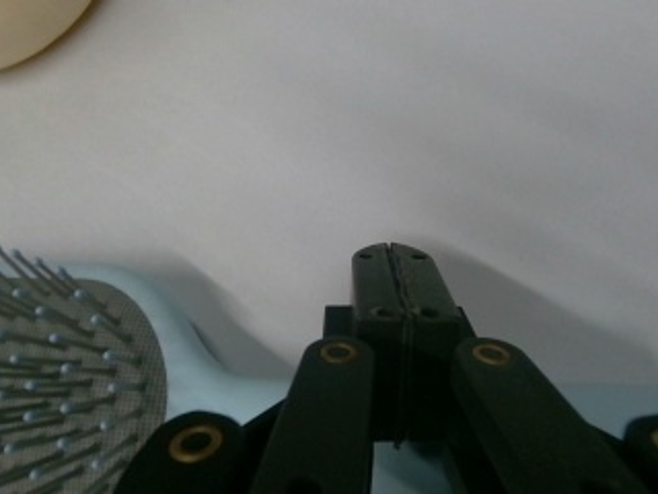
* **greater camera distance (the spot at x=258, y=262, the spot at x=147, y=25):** the spot at x=147, y=25
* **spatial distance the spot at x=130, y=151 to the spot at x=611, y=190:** 14.6cm
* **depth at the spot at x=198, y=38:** 16.1cm
